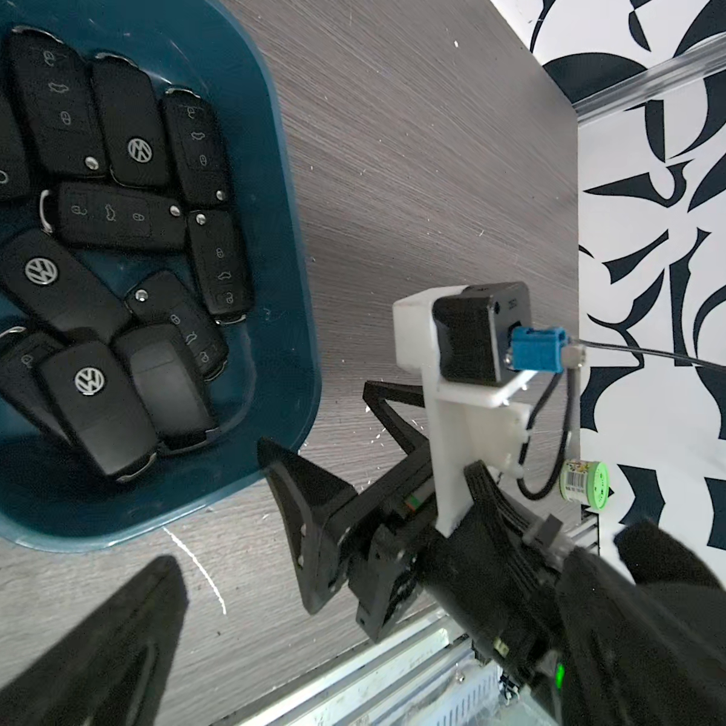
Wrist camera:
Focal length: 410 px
Prompt: If a person nudged the dark teal storage box at (37, 497) into line with the gripper, toward which side of the image would they nudge it?
Response: right

Prompt: Can you tell me whether moving the gripper 50 millimeters forward would bring its fingertips beyond the car key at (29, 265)? Reply YES or NO.
Response: NO

Prompt: gripper needs to line up with the car key. which way should it move sideways, left or right?
Response: left

Prompt: Looking at the frame, which way is the car key from the dark teal storage box at (37, 497), up or down?
Response: up

